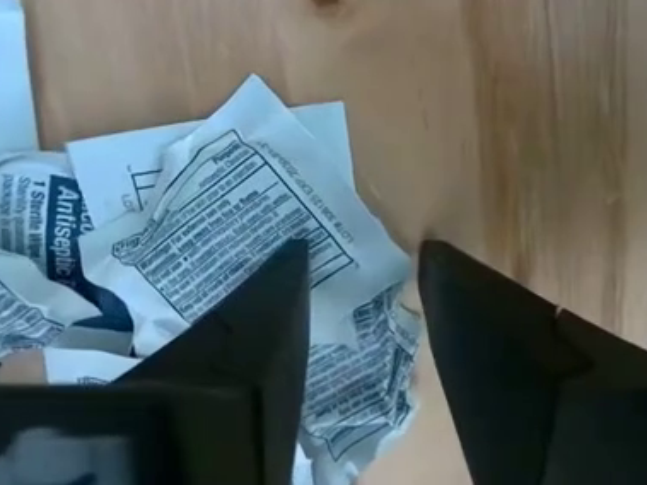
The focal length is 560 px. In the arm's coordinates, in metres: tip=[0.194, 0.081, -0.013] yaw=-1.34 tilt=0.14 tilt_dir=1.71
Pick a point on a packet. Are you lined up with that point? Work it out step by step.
Packet: pixel (364, 318)
Going straight down, the gripper lands at: (381, 266)
Offset right in the image ≈ -0.002 m
Offset up in the image ≈ -0.009 m
Image right, in the arm's axes = (cos(yaw), sin(yaw)) = (cos(-1.34), sin(-1.34)) = (0.229, -0.973)
Image up, in the arm's axes = (-sin(yaw), cos(yaw)) = (0.973, 0.229)
Move = offset right × image right + offset up × image up = -0.002 × (0.229, -0.973) + (-0.009) × (0.973, 0.229) = (-0.009, 0.000) m
Target = tip + move = (0.194, 0.081) + (-0.009, 0.000) = (0.185, 0.081) m
Length of the move = √((-0.009)² + 0.000²) = 0.009 m
Lined up (within 0.02 m)? 0.009 < 0.02, so yes
